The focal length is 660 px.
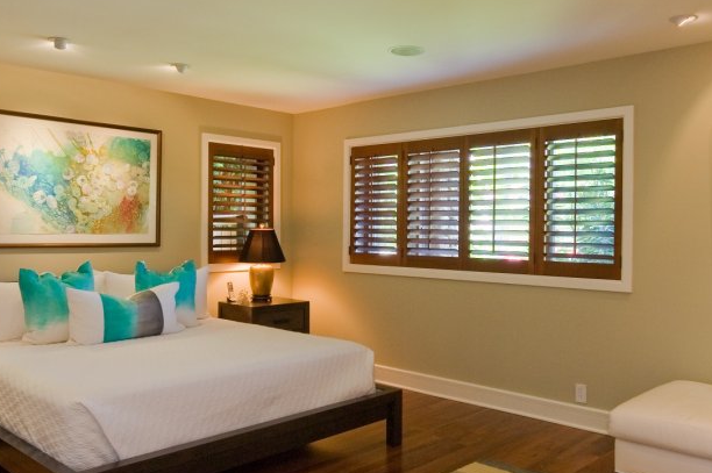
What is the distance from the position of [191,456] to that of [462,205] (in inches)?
113

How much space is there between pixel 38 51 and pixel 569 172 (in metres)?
3.61

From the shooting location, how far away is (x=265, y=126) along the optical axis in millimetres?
6296

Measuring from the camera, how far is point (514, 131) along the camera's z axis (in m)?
4.77

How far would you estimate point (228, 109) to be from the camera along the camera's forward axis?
5987 mm

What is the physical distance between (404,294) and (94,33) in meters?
3.03

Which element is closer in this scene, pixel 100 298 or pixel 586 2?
pixel 586 2

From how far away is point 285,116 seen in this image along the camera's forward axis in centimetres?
647

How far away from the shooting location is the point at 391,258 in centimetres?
566

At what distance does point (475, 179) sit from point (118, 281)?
2.75 meters

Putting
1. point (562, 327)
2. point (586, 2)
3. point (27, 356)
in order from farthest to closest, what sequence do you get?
point (562, 327)
point (27, 356)
point (586, 2)

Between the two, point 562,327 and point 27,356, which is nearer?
point 27,356

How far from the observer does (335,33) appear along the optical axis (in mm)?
3801

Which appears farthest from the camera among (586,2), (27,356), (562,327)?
(562,327)

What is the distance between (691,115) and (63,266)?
14.7 feet

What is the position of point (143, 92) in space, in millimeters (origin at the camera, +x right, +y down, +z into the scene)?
(-1702, -1170, 5457)

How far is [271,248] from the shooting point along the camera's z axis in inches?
229

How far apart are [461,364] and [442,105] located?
82.1 inches

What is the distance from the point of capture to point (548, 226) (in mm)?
4604

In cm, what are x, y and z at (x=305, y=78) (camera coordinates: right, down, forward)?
(-37, -119, 497)

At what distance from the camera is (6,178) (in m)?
4.74

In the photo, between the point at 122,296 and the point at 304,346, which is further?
the point at 122,296

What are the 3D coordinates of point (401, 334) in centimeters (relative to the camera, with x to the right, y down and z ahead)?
(41, 83, 559)
